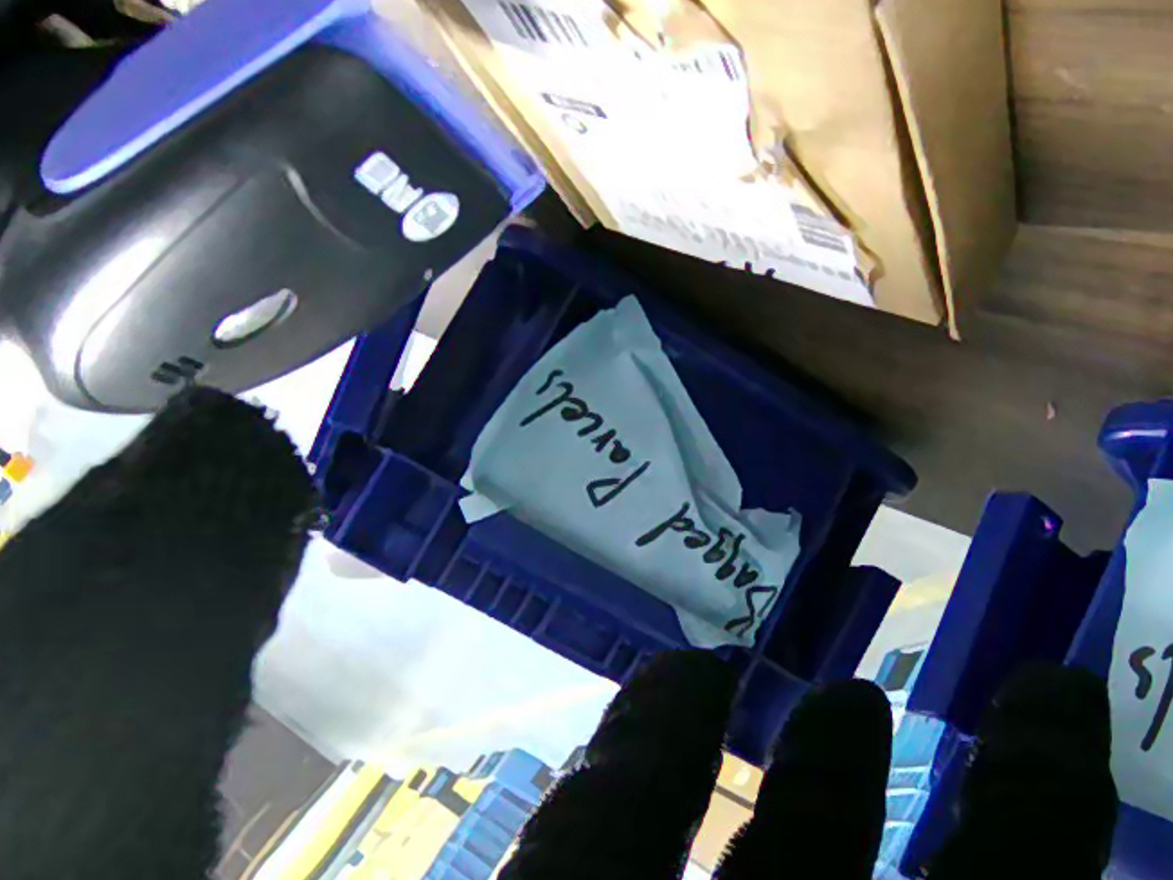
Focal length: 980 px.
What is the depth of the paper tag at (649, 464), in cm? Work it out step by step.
Physical size ~ 12.4 cm
Opposite edges: (515, 391), (799, 546)
Apparent size = sqrt((799 - 515)**2 + (546 - 391)**2) = 324 px
Depth = focal length * physical size / apparent size = 980 * 12.4 / 324 = 37.5 cm
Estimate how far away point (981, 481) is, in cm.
40.3
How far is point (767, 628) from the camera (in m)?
0.382
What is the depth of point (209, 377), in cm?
18.0
